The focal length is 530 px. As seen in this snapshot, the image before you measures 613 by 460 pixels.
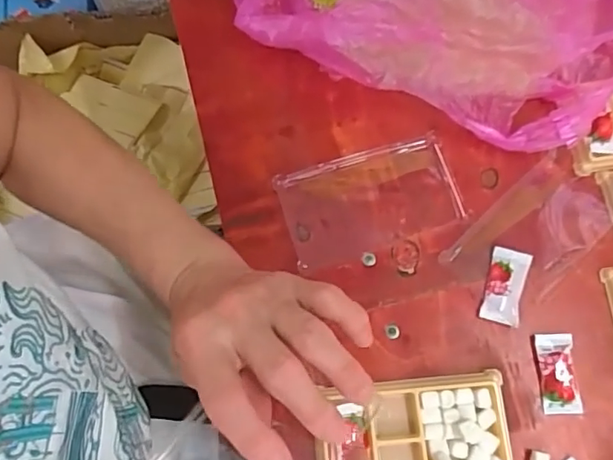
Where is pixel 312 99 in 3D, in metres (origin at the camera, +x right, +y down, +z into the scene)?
(0.005, -0.110, 0.446)

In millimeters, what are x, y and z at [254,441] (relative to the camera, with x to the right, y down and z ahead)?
(-24, 98, 244)

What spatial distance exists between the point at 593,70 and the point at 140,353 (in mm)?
434

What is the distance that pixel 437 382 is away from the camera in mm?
383

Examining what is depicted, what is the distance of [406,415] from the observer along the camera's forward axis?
38.2 centimetres

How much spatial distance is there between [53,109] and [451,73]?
302 mm

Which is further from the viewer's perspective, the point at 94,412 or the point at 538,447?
the point at 538,447

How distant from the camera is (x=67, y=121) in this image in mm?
362

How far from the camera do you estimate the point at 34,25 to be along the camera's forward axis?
91.7cm

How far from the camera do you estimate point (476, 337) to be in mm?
397

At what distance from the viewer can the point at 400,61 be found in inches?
16.37

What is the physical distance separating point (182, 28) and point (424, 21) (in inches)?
8.21

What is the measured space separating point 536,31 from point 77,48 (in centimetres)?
84.8

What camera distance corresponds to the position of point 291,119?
0.44 meters

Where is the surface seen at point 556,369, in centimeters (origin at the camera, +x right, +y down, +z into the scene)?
(18.2, 10.1, 38.6)

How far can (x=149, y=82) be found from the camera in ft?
3.29

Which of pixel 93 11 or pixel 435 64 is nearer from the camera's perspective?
pixel 435 64

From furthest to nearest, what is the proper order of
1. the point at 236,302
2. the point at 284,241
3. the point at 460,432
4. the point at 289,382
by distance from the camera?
the point at 284,241
the point at 460,432
the point at 236,302
the point at 289,382

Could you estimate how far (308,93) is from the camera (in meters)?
0.45

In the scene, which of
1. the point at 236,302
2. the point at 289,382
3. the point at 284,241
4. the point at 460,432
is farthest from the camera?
the point at 284,241

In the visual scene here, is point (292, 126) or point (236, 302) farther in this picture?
point (292, 126)

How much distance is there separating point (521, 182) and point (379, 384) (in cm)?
19.6

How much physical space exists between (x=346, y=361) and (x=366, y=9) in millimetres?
272
